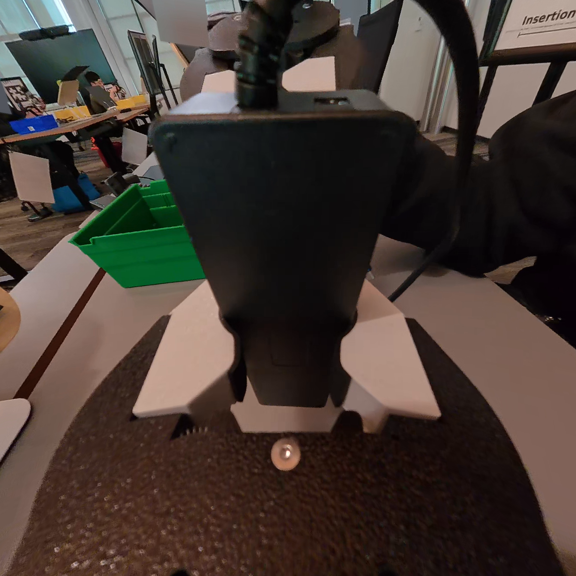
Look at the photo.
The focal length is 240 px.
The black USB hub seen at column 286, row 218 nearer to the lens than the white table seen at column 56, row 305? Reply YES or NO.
YES
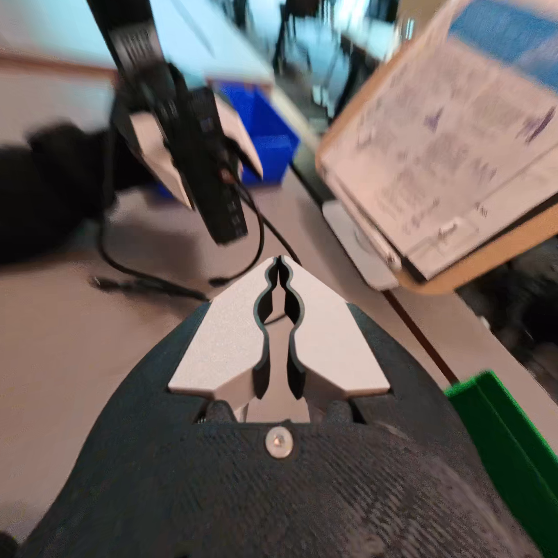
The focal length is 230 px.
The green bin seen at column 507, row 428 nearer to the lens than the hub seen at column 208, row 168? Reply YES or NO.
NO
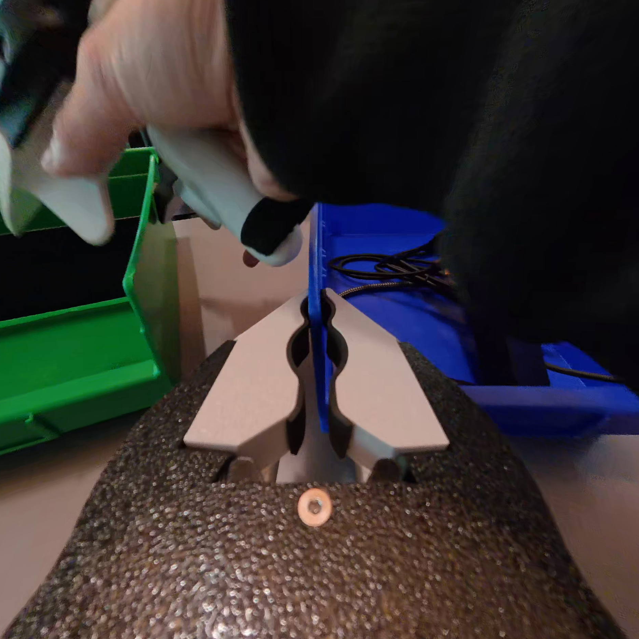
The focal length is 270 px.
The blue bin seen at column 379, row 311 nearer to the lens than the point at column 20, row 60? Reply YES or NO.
NO
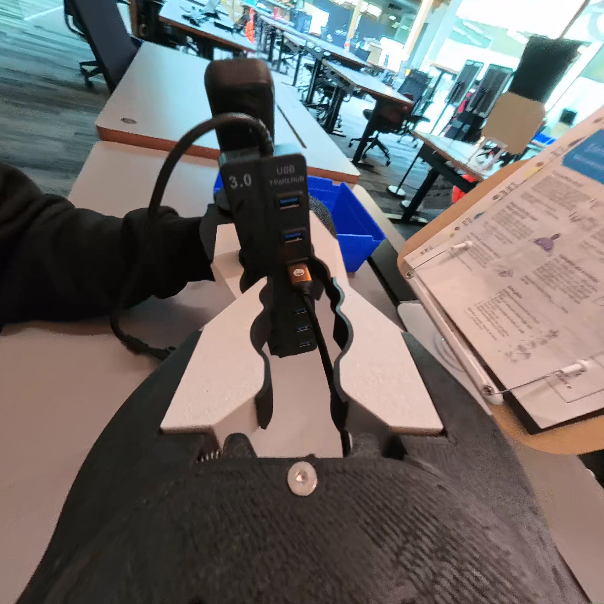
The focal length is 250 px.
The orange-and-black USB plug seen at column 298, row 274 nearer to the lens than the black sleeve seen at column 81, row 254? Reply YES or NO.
YES
